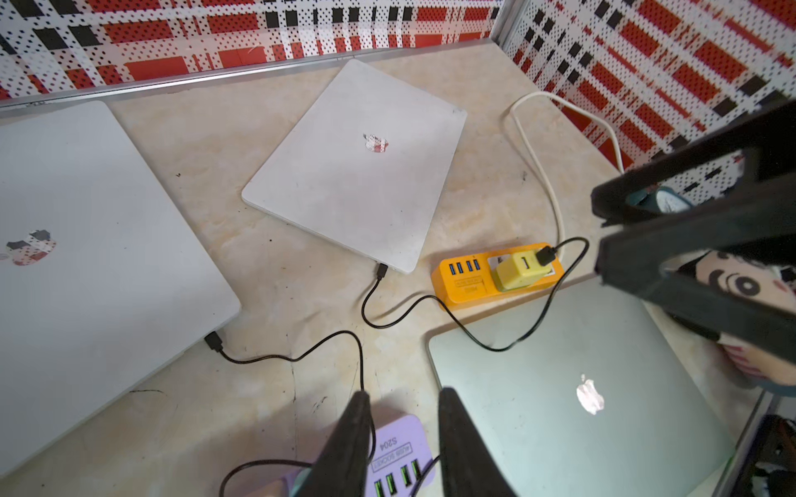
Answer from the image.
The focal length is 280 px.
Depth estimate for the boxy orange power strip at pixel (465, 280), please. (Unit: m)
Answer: 0.307m
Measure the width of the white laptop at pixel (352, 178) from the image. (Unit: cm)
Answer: 21.2cm
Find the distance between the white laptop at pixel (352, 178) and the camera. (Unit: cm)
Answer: 35.5cm
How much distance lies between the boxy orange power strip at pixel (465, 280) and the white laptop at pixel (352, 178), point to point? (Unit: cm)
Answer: 18.3cm
